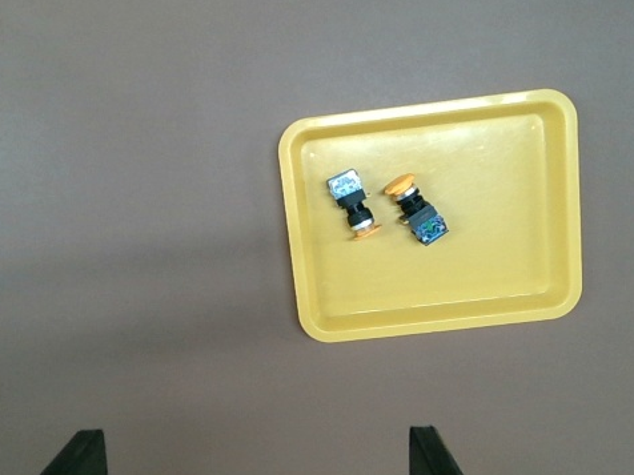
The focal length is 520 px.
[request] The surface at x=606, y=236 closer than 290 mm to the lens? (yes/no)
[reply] no
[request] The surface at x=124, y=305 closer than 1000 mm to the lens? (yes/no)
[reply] yes
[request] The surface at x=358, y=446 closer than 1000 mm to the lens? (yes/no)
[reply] yes
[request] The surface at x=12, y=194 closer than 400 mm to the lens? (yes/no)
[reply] no
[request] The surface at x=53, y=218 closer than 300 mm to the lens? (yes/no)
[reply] no
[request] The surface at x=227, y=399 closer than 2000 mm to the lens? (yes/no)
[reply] yes
